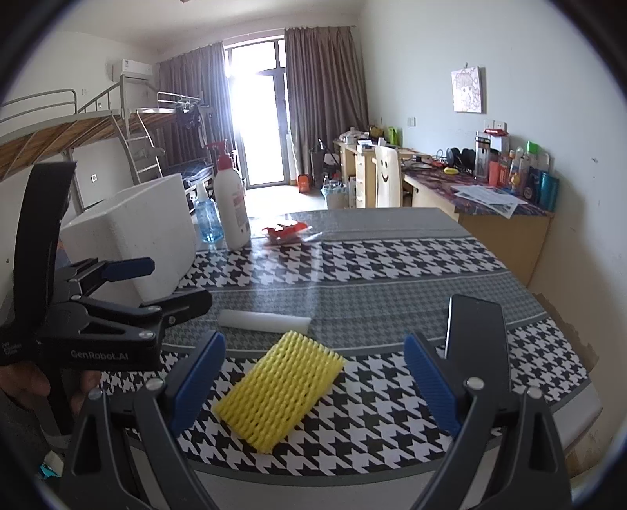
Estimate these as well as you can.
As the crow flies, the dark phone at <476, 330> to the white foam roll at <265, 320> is 23.4 cm.
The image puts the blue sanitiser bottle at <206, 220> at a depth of 44.5 cm.
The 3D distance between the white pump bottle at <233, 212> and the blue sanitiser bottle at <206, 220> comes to 9.6 cm.
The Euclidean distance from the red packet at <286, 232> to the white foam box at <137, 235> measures 24.9 cm.
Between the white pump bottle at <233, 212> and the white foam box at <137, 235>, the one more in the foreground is the white foam box.
